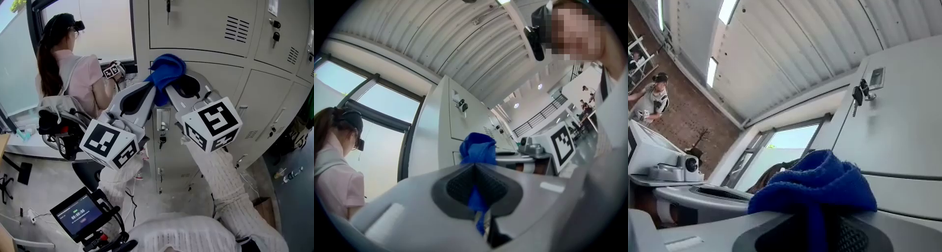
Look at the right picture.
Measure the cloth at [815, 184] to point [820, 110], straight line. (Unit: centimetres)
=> approx 180 cm
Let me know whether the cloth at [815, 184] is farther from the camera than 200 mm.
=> Nope.
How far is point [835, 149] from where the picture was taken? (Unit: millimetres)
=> 151 mm or so.
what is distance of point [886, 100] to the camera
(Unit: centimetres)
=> 14 cm from the camera.
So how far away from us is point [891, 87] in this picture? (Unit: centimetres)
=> That's 15 cm.
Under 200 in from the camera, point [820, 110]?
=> Yep.
